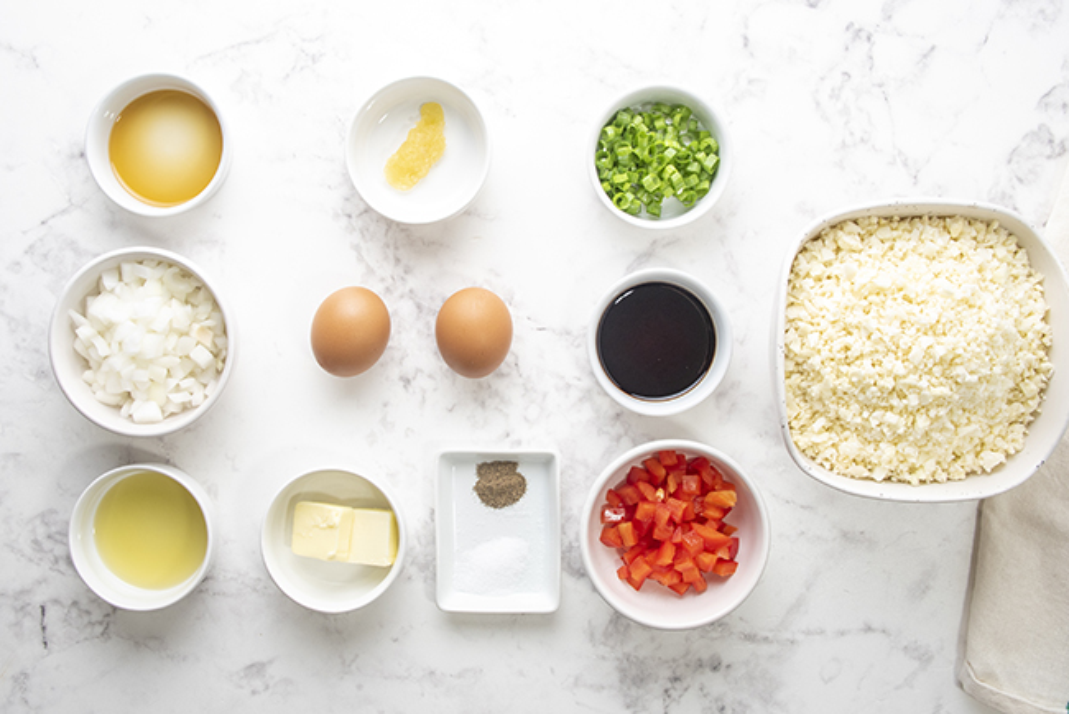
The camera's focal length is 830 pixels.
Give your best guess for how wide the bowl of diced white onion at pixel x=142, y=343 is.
4.5 in, roughly.
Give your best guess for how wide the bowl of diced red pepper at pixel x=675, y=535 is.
4.5 in, roughly.
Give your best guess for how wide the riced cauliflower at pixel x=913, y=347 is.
6.4 in, roughly.
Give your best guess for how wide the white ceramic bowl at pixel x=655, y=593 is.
4.5 in, roughly.
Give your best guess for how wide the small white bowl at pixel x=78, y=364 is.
4.4 in, roughly.
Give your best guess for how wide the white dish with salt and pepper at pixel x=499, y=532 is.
3.1 in, roughly.
